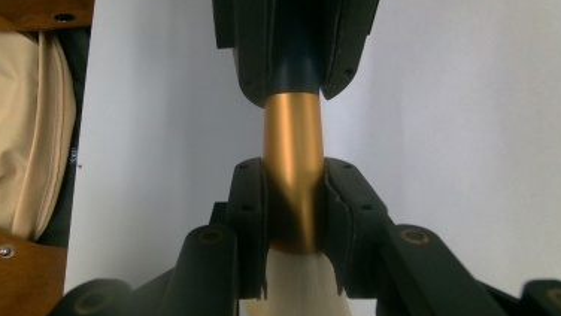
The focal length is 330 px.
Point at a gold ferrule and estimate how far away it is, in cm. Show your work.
Location: (293, 139)
Endpoints: (291, 93), (295, 252)
Apparent size = √((295 − 291)² + (252 − 93)²) = 159 px
True size ≈ 4.0 cm
Depth = focal length × true size ÷ apparent size = 330 × 4.0 ÷ 159 = 8.3 cm
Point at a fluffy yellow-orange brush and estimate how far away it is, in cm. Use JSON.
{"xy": [302, 315], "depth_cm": 7.8}
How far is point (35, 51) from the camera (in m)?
0.241
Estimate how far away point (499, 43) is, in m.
0.168
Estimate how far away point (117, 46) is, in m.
0.184
